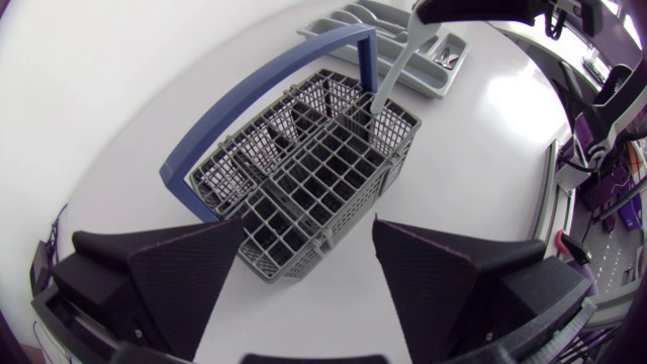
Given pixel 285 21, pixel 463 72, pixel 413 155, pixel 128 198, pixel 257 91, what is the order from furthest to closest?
pixel 285 21
pixel 463 72
pixel 128 198
pixel 413 155
pixel 257 91

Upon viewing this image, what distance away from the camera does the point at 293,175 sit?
21.7 centimetres

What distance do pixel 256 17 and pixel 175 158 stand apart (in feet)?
2.374

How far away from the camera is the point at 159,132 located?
45.0 centimetres

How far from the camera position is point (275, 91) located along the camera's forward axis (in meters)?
0.449

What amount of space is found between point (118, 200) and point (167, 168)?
436 mm

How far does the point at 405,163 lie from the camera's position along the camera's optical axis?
331mm

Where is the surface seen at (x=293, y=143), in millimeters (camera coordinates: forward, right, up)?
(226, -20, 22)

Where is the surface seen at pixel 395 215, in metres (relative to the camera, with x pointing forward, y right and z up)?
(0.294, 0.112, -0.070)

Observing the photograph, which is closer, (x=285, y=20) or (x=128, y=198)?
(x=128, y=198)

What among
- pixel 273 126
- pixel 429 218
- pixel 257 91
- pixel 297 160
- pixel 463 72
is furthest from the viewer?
pixel 463 72

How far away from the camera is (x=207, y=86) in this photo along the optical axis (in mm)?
503

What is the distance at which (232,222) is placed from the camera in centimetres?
9.3

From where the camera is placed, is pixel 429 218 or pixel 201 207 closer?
pixel 201 207

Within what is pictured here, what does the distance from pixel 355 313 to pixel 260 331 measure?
126 mm

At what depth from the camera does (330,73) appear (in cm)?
27.8

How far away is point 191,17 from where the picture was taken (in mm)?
483

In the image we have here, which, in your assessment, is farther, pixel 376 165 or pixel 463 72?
pixel 463 72

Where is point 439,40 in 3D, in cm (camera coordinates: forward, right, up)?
(42.6, 29.6, 29.3)

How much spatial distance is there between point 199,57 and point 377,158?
0.644 metres

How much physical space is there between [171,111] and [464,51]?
2.411 feet

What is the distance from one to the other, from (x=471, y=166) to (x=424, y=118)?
0.119 metres

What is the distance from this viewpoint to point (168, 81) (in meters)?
0.551
